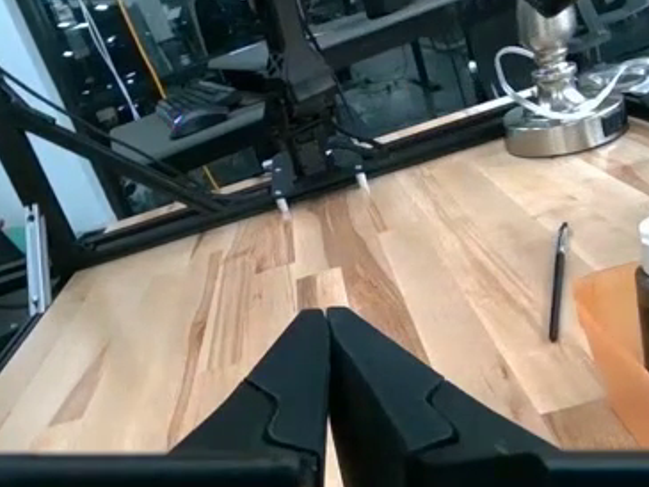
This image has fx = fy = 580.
Relative to the camera, is point column 79, row 59 nearer than point column 237, row 240? Yes or no?
No.
Relative to the camera, is point column 516, row 388 nearer than point column 569, row 480? Yes or no?
No.
Relative to the camera, is point column 406, row 379 nearer than point column 152, row 278? Yes or no?
Yes.
